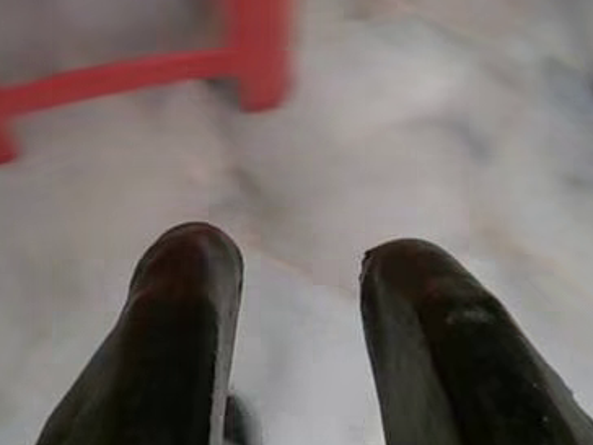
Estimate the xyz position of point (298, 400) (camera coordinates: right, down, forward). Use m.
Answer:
(0.001, 0.172, 0.644)

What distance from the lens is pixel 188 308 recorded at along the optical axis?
0.07m

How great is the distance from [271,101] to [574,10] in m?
0.39

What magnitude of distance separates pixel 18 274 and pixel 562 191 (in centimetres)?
57.4

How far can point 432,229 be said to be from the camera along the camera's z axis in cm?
69.0

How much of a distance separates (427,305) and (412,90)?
68.7cm

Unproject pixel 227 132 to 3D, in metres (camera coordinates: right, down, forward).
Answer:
(-0.072, -0.092, 0.676)

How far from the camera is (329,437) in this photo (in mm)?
646

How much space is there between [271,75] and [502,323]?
598 millimetres

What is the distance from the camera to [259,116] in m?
0.69

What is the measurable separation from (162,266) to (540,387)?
44 mm

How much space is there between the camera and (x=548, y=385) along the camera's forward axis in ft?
0.21

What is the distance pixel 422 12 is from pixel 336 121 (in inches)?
7.15

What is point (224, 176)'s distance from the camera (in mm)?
662

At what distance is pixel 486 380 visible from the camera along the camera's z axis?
0.06m

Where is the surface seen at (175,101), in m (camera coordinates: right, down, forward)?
(-0.129, -0.127, 0.688)

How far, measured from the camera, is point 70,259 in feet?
2.07

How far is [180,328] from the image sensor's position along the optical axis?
0.222 feet
